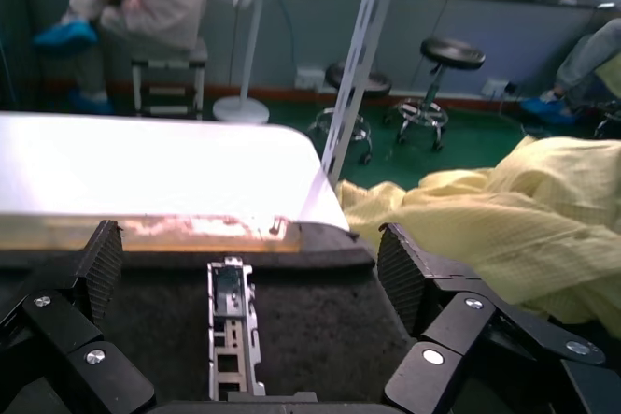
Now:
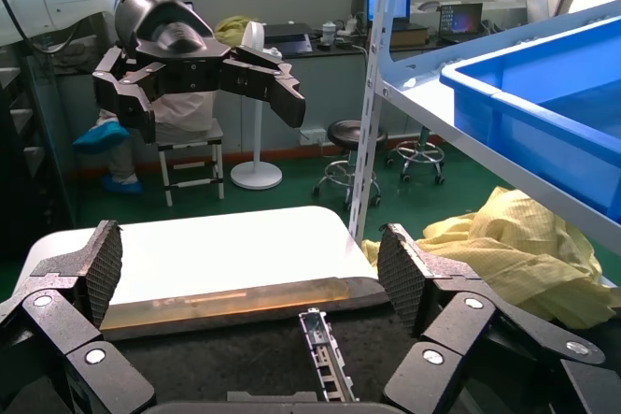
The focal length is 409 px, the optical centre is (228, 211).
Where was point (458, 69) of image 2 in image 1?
out of view
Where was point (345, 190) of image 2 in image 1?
hidden
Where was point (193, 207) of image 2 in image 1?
hidden
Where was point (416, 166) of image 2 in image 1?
[415, 129]
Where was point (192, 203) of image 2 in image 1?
hidden
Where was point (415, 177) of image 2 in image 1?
[412, 140]
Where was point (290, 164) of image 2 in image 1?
[281, 107]
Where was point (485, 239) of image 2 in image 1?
[511, 195]
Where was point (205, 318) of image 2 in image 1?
[60, 251]
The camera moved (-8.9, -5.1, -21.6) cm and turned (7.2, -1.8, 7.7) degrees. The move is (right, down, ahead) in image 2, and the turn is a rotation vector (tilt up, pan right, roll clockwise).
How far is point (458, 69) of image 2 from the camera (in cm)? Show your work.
Same point in image 1: out of view, so can't triangulate
Depth by eye ≈ 42.3 cm
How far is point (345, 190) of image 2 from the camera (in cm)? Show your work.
Same point in image 1: hidden, so can't triangulate
Depth by eye ≈ 257.0 cm
